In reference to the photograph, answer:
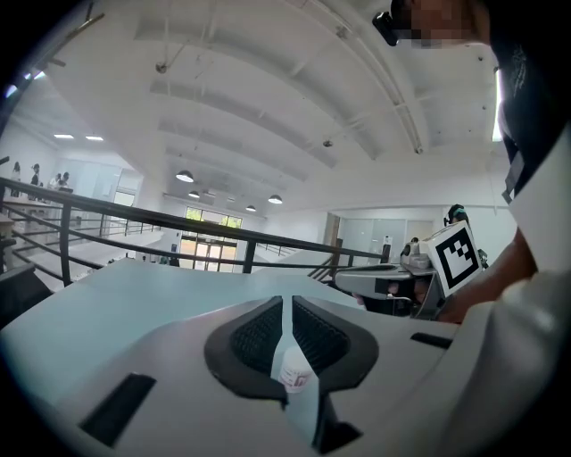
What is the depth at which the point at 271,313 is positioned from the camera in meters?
0.090

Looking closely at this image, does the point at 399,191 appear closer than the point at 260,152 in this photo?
Yes

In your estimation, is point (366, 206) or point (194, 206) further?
point (194, 206)

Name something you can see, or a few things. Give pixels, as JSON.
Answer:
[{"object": "container", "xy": [294, 370]}]

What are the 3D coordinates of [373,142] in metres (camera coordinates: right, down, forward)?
(2.216, -2.186, 2.722)

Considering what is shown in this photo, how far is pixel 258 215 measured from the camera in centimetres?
685.8

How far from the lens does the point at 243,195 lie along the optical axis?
6517 mm

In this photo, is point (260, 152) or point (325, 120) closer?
point (325, 120)

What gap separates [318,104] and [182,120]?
3.657 m

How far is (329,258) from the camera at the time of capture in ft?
12.698

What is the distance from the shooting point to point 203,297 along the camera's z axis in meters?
0.423

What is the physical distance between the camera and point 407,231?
3572 mm

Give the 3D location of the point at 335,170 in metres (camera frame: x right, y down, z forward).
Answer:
(1.652, -1.937, 4.184)

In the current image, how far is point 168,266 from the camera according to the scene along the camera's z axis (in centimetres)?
57.0

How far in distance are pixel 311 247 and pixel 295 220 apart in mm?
4445

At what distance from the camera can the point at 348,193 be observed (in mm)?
3788

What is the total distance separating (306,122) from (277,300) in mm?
3740

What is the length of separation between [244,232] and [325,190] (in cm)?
410.5
